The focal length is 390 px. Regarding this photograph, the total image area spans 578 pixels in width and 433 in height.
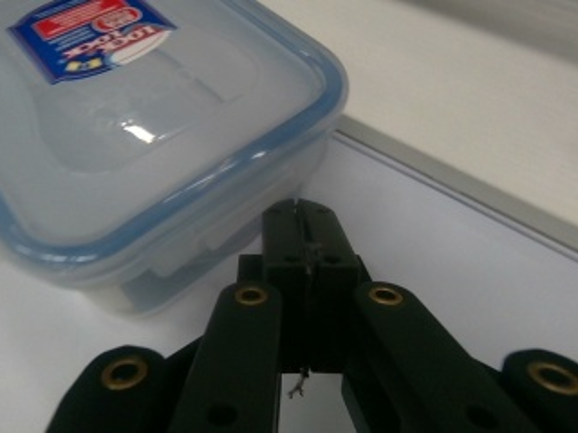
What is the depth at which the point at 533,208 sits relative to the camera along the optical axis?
13.0 cm

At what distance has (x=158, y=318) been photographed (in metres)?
0.113

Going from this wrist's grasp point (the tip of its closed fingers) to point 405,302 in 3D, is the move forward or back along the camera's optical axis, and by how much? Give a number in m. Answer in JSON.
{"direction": "back", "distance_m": 0.043}

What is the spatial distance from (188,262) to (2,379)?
0.059 metres

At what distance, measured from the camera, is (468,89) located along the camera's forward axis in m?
0.155

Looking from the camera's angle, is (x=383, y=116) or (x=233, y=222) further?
(x=383, y=116)

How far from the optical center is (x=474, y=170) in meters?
0.135

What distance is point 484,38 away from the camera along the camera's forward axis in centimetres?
17.2

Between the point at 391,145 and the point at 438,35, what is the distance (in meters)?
0.065

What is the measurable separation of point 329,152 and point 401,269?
52 millimetres

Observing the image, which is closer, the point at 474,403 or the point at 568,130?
the point at 474,403

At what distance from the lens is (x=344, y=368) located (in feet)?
0.257

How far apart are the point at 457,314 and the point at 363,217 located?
0.136ft

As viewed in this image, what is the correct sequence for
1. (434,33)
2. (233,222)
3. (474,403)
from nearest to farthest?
(474,403) → (233,222) → (434,33)

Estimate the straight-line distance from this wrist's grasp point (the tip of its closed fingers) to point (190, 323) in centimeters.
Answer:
3.8

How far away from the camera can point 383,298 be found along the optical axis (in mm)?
71

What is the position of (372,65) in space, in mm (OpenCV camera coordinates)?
(33, -60, 159)

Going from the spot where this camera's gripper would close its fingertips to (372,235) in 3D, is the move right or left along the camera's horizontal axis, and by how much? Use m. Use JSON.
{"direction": "right", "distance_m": 0.029}

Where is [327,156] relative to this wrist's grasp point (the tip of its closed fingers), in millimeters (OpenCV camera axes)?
(15, -29, 38)

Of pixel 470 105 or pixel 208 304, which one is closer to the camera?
pixel 208 304

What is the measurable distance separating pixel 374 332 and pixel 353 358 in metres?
0.015

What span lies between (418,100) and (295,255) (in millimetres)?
99

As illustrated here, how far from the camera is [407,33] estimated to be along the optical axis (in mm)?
171

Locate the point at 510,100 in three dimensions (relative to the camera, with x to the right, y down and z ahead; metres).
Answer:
(0.082, -0.044, 0.153)

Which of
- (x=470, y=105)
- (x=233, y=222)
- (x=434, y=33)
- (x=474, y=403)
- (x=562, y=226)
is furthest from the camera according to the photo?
(x=434, y=33)

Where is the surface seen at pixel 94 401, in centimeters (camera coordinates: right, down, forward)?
(-2.5, 2.4, 4.9)

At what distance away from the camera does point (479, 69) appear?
6.36 inches
